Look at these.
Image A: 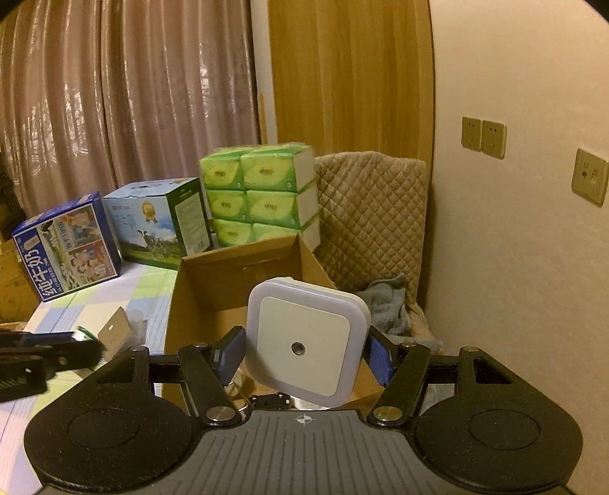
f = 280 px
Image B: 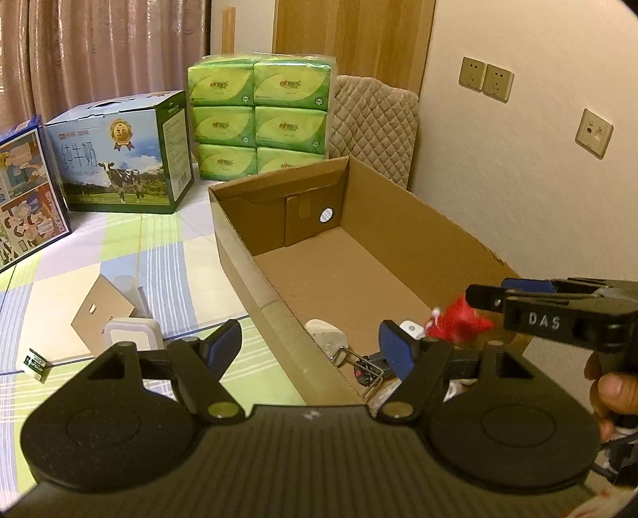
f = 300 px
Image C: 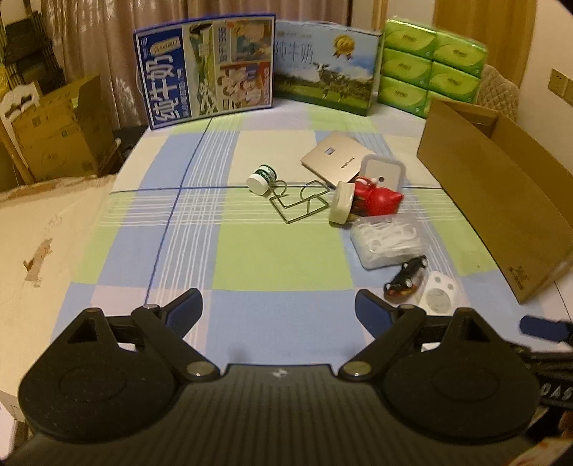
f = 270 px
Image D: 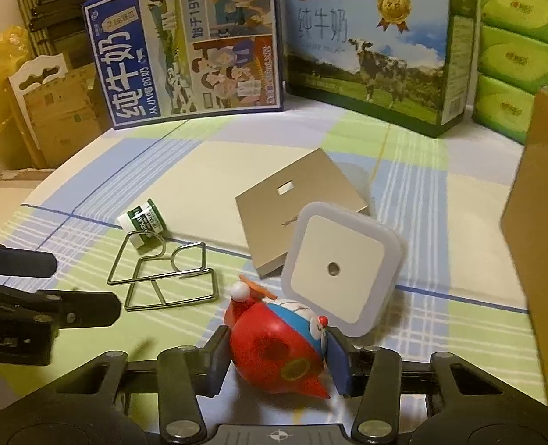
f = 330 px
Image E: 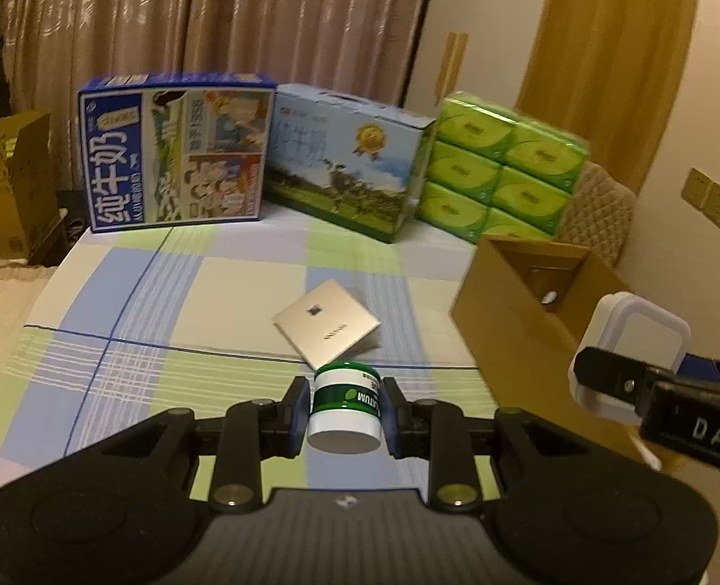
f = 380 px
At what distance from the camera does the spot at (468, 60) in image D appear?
I'd say 35.0 cm.
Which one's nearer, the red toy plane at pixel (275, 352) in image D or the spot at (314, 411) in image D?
The red toy plane at pixel (275, 352) in image D, I think.
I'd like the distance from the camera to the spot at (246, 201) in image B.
The spot at (246, 201) in image B sits about 35.9 cm away.
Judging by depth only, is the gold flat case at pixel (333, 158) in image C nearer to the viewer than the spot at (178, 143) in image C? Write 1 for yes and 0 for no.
1
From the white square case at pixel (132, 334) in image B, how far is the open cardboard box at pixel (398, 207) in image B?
It's about 34.5 cm.
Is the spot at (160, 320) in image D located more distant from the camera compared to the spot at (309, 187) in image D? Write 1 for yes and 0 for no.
0
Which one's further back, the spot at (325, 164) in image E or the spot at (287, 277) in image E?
The spot at (325, 164) in image E is the more distant one.
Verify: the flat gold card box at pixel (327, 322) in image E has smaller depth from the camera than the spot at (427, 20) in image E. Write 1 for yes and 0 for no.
1
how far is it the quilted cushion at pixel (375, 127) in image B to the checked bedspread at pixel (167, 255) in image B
About 61.2 cm.
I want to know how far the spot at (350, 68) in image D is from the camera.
Looks like 41.3 cm.
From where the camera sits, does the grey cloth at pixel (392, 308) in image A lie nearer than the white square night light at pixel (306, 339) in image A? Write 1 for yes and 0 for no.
0
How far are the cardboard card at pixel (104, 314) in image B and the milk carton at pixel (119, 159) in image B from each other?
My estimate is 27.1 cm.
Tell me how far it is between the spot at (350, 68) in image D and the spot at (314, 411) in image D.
Straight line: 42.0 cm.
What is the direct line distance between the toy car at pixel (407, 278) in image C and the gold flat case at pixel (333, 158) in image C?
Approximately 22.2 cm.
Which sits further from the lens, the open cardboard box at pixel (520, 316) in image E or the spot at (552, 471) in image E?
I'd go with the open cardboard box at pixel (520, 316) in image E.
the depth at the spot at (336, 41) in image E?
Roughly 119.5 cm.
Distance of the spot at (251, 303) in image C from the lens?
It's roughly 25.3 cm from the lens.
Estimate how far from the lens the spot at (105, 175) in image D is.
The camera is 36.3 cm from the spot at (105, 175) in image D.
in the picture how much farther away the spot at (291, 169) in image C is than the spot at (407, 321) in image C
The spot at (291, 169) in image C is farther by 32.9 cm.
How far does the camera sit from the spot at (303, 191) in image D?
The depth is 24.3 cm.
